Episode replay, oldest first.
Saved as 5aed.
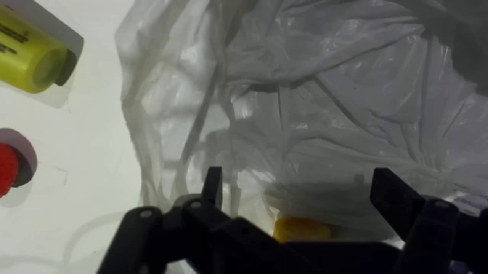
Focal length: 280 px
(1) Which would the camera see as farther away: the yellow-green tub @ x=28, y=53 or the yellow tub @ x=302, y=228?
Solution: The yellow tub is the more distant one.
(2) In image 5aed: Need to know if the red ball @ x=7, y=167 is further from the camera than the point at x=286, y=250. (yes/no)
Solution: Yes
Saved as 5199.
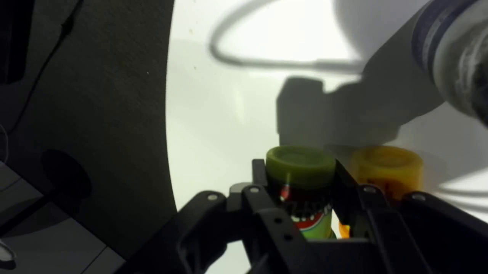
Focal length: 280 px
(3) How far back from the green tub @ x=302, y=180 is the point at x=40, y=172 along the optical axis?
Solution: Approximately 1.564 m.
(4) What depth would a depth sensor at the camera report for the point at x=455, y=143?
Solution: Roughly 0.167 m from the viewpoint.
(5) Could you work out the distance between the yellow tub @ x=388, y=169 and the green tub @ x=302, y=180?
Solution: Roughly 0.052 m in a straight line.
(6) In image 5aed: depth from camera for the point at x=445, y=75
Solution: Its depth is about 0.174 m.
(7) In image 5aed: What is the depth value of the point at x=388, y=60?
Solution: I'd estimate 0.174 m.
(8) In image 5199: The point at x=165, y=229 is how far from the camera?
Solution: The point at x=165, y=229 sits about 0.099 m away.
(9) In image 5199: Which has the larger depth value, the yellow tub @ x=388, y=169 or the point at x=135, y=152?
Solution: The point at x=135, y=152, by depth.
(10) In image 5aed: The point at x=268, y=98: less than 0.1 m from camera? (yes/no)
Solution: No
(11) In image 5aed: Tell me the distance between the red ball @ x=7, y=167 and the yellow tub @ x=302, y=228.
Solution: About 0.207 m apart.
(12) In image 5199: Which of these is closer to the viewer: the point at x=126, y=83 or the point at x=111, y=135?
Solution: The point at x=126, y=83.
